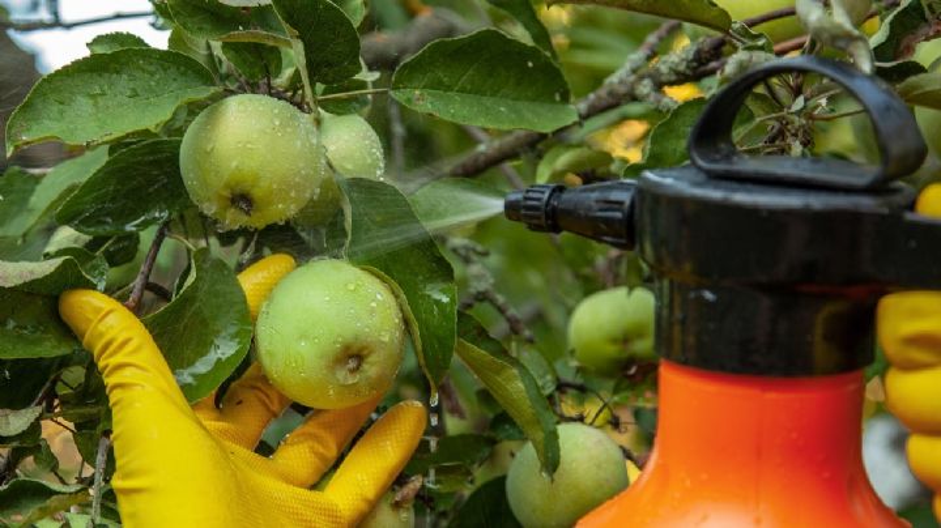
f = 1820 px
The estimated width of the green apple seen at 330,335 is 6.3 centimetres.
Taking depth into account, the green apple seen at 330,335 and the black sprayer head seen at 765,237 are 21.8 centimetres apart.
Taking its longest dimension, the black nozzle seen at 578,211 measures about 4.9 centimetres.
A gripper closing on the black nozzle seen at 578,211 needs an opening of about 1.8 centimetres.
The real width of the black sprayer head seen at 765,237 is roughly 10.7 centimetres.
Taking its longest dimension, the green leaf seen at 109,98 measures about 9.2 centimetres.
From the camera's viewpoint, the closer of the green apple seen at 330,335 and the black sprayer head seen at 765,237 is the black sprayer head.
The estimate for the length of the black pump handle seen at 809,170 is 7.8 centimetres.
